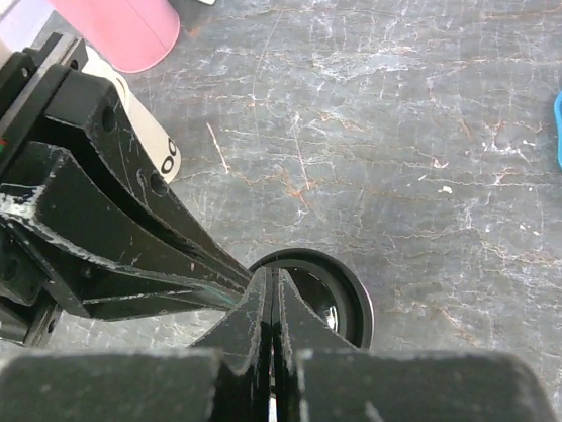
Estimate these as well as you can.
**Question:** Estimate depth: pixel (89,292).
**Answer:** 16 centimetres.

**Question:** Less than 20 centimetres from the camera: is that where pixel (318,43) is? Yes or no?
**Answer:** No.

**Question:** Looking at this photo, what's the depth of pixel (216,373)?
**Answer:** 4 centimetres.

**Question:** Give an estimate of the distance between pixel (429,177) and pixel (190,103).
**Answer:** 27 centimetres.

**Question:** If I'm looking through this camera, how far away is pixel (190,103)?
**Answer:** 45 centimetres.

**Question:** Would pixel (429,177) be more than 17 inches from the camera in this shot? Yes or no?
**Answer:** No.

